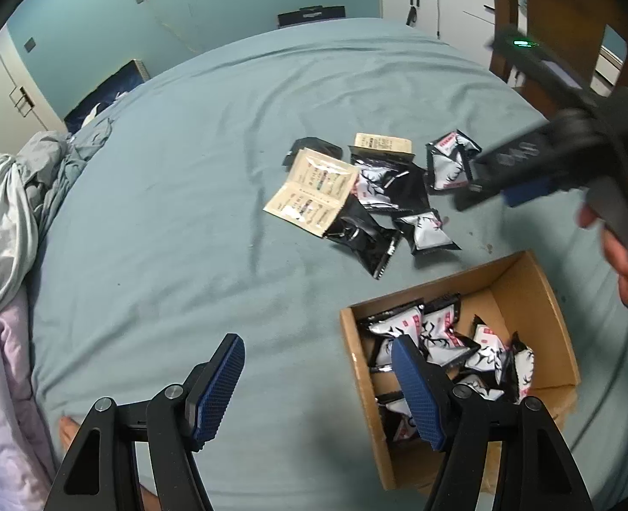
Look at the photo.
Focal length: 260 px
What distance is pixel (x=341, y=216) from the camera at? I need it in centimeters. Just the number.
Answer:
29.9
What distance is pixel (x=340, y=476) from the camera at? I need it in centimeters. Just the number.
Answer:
18.3
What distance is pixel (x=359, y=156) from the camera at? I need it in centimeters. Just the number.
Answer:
32.5
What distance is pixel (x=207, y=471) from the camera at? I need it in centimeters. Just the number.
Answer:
19.3
